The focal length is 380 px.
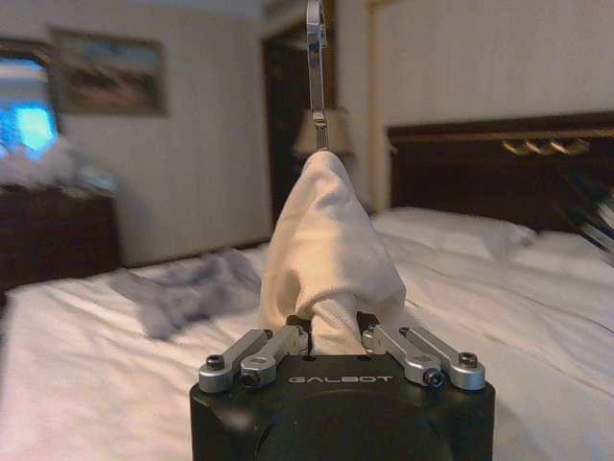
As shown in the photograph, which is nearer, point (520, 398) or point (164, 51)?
point (520, 398)

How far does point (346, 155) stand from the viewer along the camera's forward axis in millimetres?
2800

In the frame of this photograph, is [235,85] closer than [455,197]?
No

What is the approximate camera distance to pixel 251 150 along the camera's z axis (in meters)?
3.883

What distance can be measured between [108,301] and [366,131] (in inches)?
81.44

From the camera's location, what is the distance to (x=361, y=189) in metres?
2.871

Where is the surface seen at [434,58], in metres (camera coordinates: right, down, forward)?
(0.735, -1.040, 2.204)

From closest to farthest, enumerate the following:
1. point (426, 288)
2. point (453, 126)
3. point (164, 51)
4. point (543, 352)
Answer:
point (543, 352) < point (426, 288) < point (453, 126) < point (164, 51)

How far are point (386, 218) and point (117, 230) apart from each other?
6.478 feet

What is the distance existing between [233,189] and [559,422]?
11.398 feet

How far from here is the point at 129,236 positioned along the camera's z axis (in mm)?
3333

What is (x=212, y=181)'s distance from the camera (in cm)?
369.5

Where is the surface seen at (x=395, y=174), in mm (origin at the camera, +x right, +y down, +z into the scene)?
(576, -405, 2506)

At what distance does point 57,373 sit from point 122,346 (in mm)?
155

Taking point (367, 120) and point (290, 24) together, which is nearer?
point (367, 120)

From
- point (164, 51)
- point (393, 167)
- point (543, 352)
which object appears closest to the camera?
point (543, 352)

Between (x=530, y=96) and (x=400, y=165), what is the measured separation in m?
0.834

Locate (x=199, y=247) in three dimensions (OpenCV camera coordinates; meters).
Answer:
(-1.082, 0.116, 3.727)

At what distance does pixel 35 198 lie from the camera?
248.3 cm

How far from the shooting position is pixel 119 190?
321.1 centimetres

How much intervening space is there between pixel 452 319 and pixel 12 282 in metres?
2.768

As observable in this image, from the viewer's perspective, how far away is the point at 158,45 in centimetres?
320.0

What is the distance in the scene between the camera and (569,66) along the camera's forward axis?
1.675 metres
